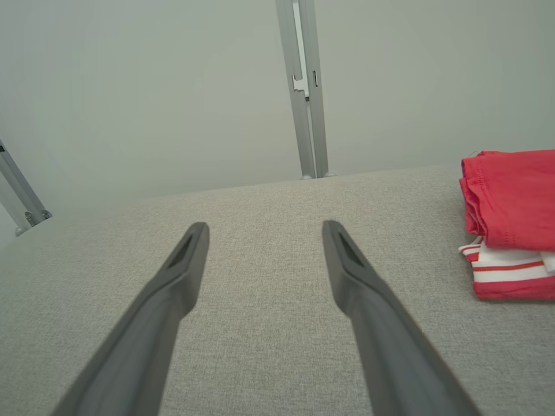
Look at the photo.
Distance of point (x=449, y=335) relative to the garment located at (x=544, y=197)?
0.15 metres
